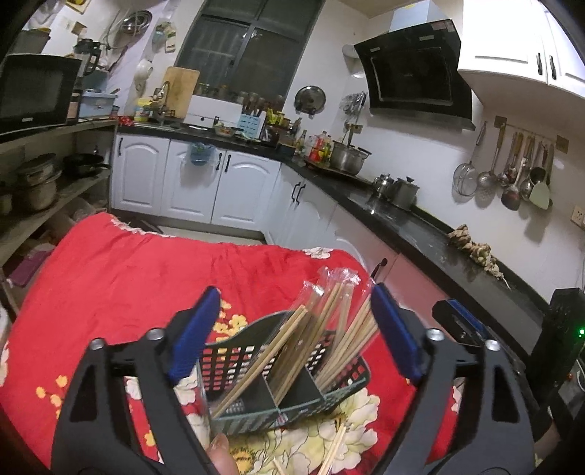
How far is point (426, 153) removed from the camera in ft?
3.529

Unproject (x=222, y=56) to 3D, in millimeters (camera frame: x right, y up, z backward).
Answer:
(-672, 1692, -1588)

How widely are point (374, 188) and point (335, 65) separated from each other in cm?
153.5

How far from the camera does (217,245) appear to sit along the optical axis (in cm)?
53.1

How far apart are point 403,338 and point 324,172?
1.228m

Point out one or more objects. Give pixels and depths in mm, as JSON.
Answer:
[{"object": "red floral cloth", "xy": [121, 277], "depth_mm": 320}]

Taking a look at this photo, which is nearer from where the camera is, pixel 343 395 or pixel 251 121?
pixel 343 395

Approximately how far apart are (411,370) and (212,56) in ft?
7.974

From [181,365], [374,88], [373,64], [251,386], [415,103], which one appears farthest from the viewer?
[374,88]

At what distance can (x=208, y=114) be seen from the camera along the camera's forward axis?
5.613ft

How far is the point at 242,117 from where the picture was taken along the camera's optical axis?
1799 millimetres

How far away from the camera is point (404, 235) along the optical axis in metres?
0.579

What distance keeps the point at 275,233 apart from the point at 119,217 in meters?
1.208

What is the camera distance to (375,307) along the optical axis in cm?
10.1

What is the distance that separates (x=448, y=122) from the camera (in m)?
0.864

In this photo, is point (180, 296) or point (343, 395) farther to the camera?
point (180, 296)

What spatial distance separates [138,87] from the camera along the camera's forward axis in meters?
1.258

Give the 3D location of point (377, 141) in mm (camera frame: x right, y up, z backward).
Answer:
(627, 672, -1483)
